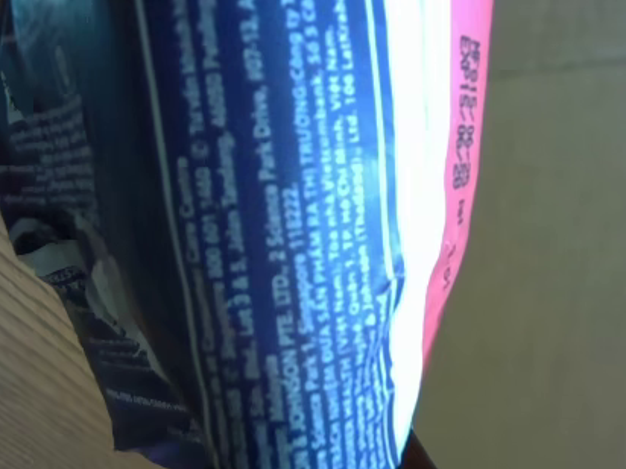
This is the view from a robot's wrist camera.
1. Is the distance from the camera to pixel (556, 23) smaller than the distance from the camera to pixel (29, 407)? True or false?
true
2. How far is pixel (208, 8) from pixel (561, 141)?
Just about 216 millimetres.
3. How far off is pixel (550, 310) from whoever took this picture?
That's 311 millimetres.
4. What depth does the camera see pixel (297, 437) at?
Close to 58 millimetres.
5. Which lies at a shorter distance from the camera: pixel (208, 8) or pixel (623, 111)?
The closer one is pixel (208, 8).
